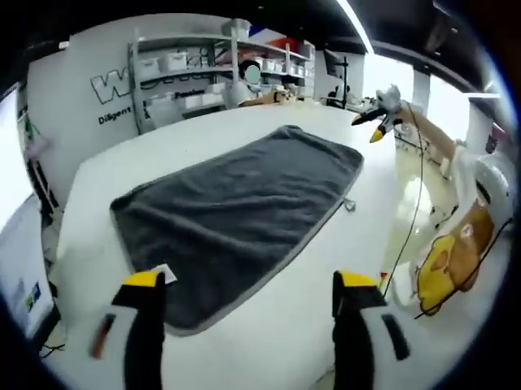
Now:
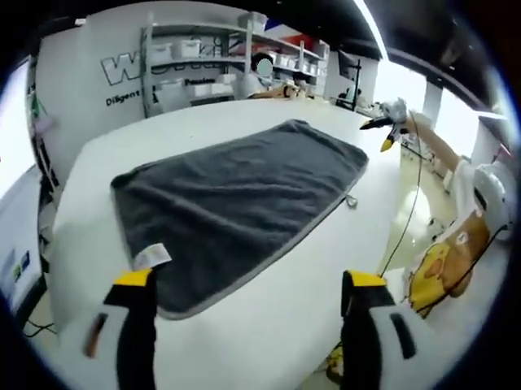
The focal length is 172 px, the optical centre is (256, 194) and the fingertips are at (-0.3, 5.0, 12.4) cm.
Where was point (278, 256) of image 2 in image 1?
[280, 268]
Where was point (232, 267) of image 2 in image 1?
[236, 283]
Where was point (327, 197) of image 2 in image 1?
[325, 203]
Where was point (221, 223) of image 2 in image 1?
[223, 240]
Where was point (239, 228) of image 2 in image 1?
[240, 244]
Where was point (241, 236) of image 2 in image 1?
[243, 251]
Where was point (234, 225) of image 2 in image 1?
[235, 241]
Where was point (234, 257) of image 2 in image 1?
[238, 273]
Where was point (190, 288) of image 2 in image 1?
[196, 306]
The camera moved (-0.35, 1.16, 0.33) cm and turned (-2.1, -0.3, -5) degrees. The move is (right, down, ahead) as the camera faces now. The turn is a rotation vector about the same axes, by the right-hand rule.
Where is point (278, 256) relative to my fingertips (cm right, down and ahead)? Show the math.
Match in image 1: (280, 268)
Lens distortion: small
Without the rotation = (280, 268) rotated by (2.1, 0.3, 5) degrees = (274, 263)
Parallax in y = 263 - 256 = 7 px, too small to triangulate
Depth ≈ 20.3 cm
Right of the camera ≈ 2.8 cm
Down from the camera ≈ 7.7 cm
Offset = (right, down, depth) - fingertips = (2.8, 7.7, 20.3) - (-0.3, 5.0, 12.4) = (3.1, 2.7, 7.9) cm
Between the fingers? no
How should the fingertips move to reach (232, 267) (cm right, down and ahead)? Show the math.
Match in image 1: (236, 283)
Lens distortion: small
Without the rotation = (236, 283) rotated by (2.1, 0.3, 5) degrees = (230, 273)
Parallax in y = 273 - 267 = 6 px, too small to triangulate
Depth ≈ 18.1 cm
Right of the camera ≈ -2.7 cm
Down from the camera ≈ 8.3 cm
Offset = (right, down, depth) - fingertips = (-2.7, 8.3, 18.1) - (-0.3, 5.0, 12.4) = (-2.4, 3.3, 5.7) cm
Between the fingers? no
